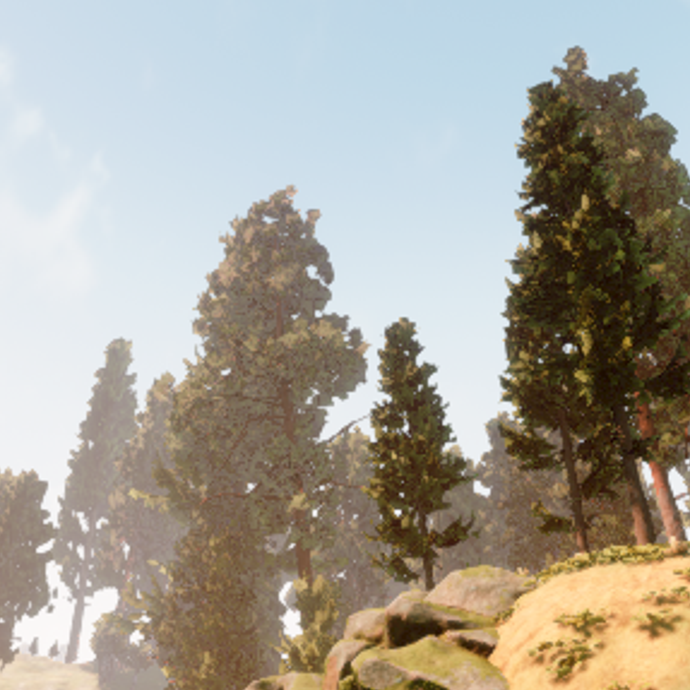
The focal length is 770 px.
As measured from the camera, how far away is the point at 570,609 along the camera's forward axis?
55.1ft

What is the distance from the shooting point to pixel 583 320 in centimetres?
2300

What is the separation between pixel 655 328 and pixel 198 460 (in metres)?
62.5

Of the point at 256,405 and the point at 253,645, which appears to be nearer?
the point at 253,645

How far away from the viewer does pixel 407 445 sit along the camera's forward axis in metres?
37.6

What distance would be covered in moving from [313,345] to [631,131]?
32.1 m

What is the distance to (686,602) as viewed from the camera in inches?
600

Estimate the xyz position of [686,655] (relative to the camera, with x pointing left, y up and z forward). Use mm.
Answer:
(-5467, -4831, 14063)

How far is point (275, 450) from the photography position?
230ft

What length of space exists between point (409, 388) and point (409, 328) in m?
3.36

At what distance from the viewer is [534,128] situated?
2760 centimetres

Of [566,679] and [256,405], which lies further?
[256,405]

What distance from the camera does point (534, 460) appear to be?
3311cm

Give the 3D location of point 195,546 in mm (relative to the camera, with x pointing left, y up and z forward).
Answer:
(13967, -17795, 74394)

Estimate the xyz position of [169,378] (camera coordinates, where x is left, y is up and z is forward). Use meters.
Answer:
(16.84, -2.73, 73.76)

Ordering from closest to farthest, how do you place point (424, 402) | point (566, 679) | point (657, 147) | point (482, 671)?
point (566, 679)
point (482, 671)
point (424, 402)
point (657, 147)

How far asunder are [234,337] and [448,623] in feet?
193

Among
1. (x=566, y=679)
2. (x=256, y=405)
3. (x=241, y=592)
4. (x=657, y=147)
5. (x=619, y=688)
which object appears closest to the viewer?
(x=619, y=688)

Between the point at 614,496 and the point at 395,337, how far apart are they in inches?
521

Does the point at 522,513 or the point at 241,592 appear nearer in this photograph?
the point at 241,592

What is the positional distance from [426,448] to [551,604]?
2115 cm

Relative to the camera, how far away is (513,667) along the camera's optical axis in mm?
16268

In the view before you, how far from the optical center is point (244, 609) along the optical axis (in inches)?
2658
